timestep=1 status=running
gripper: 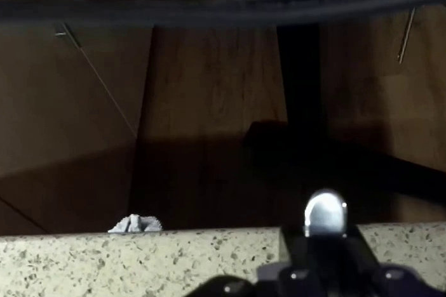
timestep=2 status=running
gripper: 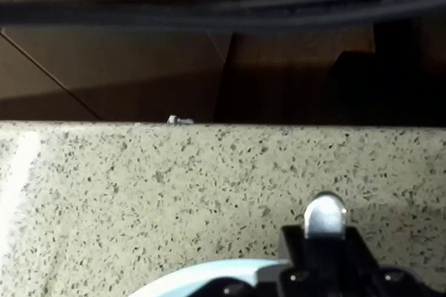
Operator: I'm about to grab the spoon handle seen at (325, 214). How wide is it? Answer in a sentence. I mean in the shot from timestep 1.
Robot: The width across the spoon handle seen at (325, 214) works out to 1.4 centimeters.
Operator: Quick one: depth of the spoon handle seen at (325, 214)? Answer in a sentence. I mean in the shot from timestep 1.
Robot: The photo places the spoon handle seen at (325, 214) at a depth of 15.9 centimeters.
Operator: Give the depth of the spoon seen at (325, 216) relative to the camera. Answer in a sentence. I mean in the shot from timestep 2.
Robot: Relative to the camera, the spoon seen at (325, 216) sits at a depth of 15.7 centimeters.
